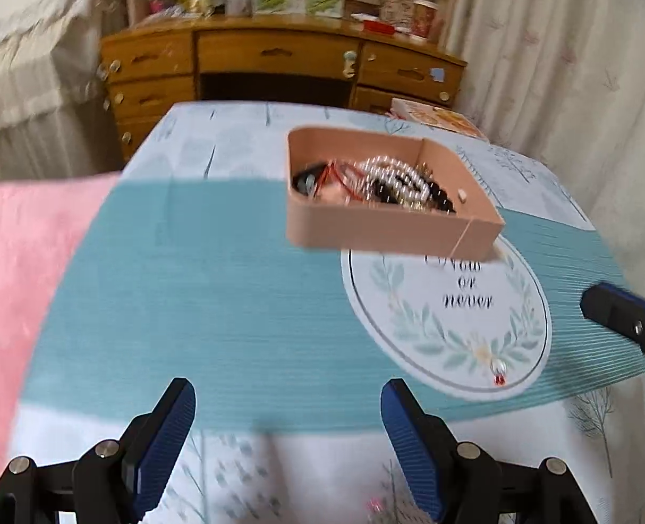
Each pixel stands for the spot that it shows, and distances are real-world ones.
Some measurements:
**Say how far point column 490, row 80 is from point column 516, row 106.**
Approx. 14.5 cm

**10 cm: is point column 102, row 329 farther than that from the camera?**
Yes

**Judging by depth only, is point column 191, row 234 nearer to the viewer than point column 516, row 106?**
Yes

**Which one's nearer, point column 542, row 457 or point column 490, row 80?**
Point column 542, row 457

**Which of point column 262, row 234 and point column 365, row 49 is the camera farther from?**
Point column 365, row 49

